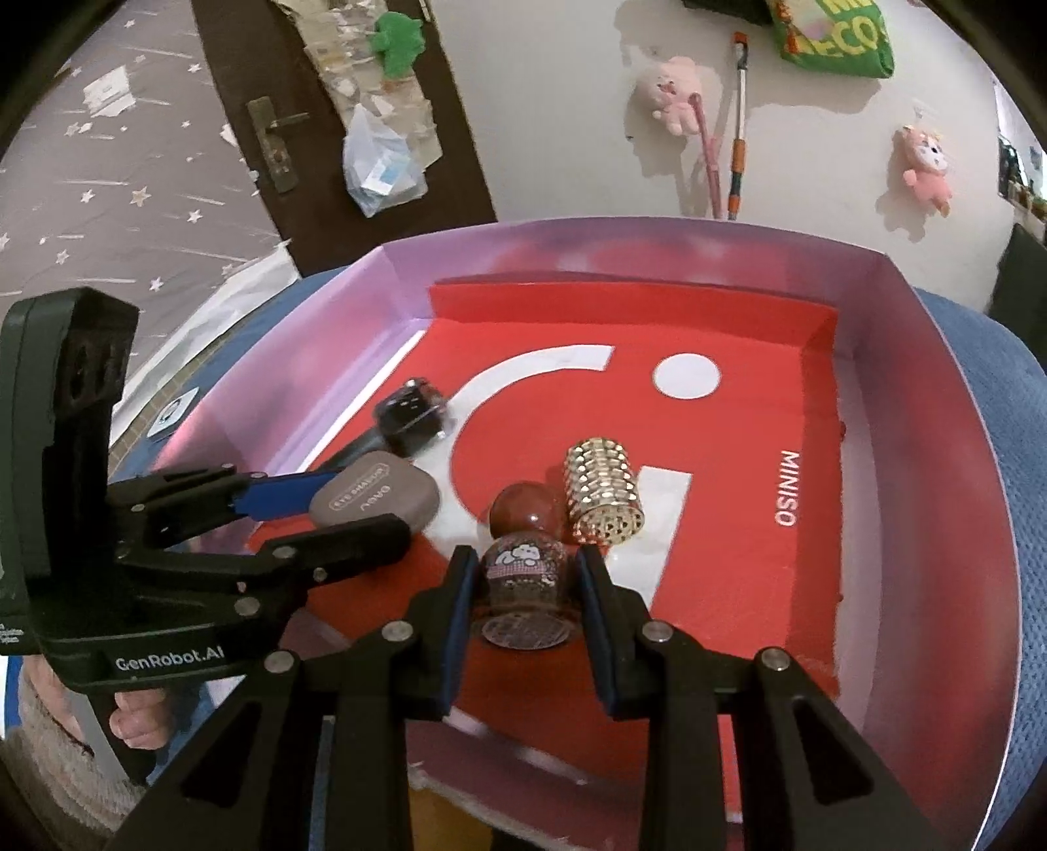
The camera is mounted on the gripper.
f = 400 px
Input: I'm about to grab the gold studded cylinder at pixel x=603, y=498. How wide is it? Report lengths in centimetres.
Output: roughly 2.4 cm
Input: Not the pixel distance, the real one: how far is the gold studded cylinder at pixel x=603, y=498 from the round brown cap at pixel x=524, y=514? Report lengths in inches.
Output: roughly 1.0 in
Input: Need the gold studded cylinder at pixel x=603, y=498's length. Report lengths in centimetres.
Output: roughly 3.8 cm
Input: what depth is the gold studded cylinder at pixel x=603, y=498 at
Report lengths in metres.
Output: roughly 0.122 m
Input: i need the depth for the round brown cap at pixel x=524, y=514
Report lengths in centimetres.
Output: roughly 12.3 cm
